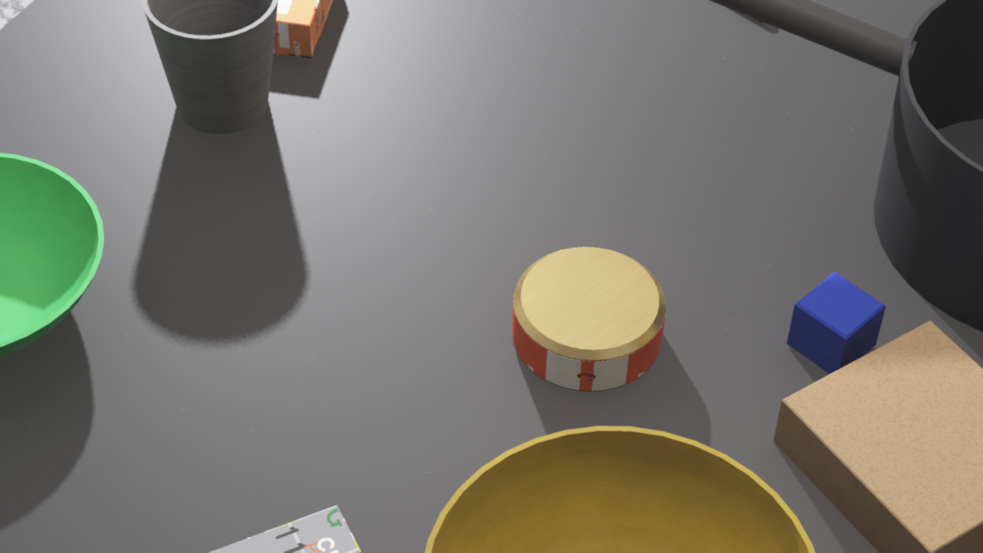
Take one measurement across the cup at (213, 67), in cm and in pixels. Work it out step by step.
True span ≈ 6.5 cm
Endpoints: (163, 67), (271, 67)
Span in the image = 271 - 163 = 108 px
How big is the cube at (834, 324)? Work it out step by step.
True span ≈ 4.9 cm
Endpoints: (811, 361), (859, 288)
Span in the image = sqrt((859 - 811)^2 + (361 - 288)^2) = 87 px
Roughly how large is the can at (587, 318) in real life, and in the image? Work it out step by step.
True span ≈ 8.4 cm
Endpoints: (512, 316), (664, 322)
Span in the image = sqrt((664 - 512)^2 + (322 - 316)^2) = 152 px
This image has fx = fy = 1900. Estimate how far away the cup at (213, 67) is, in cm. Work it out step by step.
Distance = focal length * true span / span in the image = 1900 * 6.5 / 108 = 114.4 cm
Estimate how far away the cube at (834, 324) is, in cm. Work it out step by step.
Distance = focal length * true span / span in the image = 1900 * 4.9 / 87 = 107.0 cm
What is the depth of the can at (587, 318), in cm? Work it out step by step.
Distance = focal length * true span / span in the image = 1900 * 8.4 / 152 = 105.0 cm
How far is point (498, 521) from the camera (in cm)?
94.9
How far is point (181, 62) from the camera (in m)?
1.142
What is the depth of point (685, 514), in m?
0.962
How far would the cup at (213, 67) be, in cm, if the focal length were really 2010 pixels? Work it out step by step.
Distance = focal length * true span / span in the image = 2010 * 6.5 / 108 = 121.0 cm
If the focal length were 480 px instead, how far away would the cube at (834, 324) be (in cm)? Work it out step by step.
Distance = focal length * true span / span in the image = 480 * 4.9 / 87 = 27.0 cm
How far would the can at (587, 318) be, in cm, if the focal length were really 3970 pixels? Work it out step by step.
Distance = focal length * true span / span in the image = 3970 * 8.4 / 152 = 219.4 cm
